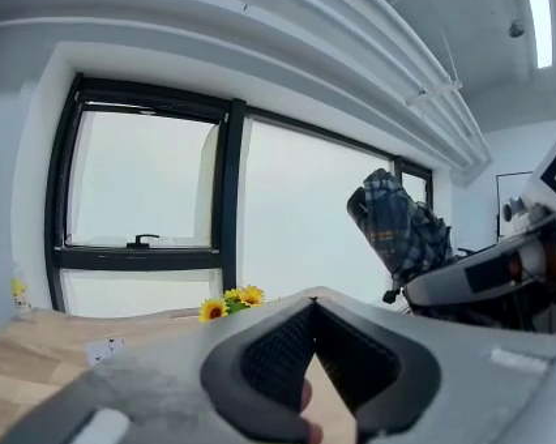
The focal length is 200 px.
the spot at pixel (249, 71) camera distance - 77.1cm
closest to lens, the spot at pixel (324, 196) or the spot at pixel (140, 67) - the spot at pixel (140, 67)
lens-to-spot at pixel (400, 65) distance - 78.5cm
farther object (the spot at pixel (402, 21) | the spot at pixel (286, 60)) - the spot at pixel (286, 60)
the spot at pixel (402, 21) distance from the spot at pixel (249, 71) - 76.2cm
measured distance the spot at pixel (447, 75) to the spot at pixel (400, 65) - 33.3cm
straight-line distance the spot at pixel (286, 60) to the spot at pixel (140, 67) - 73.8cm
estimated depth of the spot at pixel (447, 75) - 72.9cm
